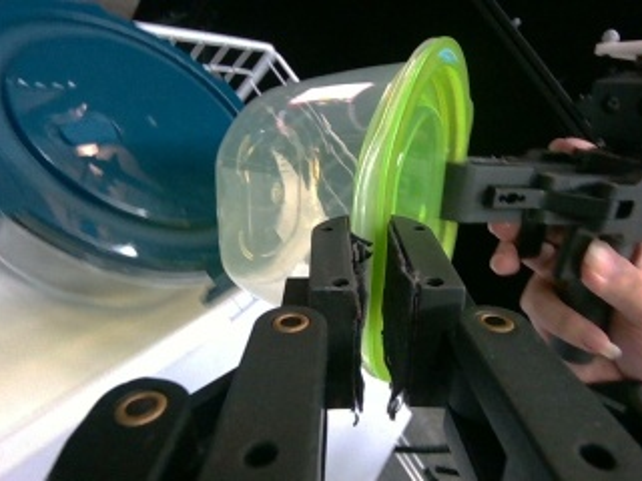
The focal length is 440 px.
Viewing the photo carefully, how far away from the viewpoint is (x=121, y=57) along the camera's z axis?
0.214 meters

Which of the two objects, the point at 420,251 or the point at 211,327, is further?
the point at 211,327

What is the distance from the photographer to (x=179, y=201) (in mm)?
191

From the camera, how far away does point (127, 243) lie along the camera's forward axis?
0.162 m

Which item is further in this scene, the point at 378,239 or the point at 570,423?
the point at 378,239

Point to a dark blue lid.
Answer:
[73,131]

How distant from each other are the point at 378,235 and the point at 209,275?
0.312 ft

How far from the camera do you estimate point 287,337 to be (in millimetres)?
67

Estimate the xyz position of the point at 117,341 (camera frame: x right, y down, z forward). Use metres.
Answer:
(-0.182, 0.091, 0.391)

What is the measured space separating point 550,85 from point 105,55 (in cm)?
104.4

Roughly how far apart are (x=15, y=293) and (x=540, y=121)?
1.075 m

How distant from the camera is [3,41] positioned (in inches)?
6.71

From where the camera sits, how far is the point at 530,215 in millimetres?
185

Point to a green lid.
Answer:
(412, 151)

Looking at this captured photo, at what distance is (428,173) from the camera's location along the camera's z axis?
178 millimetres

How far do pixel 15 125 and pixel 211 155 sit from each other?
85 millimetres

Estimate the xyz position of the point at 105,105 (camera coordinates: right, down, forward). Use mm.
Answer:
(-94, -59, 191)

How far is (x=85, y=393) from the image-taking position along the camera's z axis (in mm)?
353

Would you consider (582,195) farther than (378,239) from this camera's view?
Yes
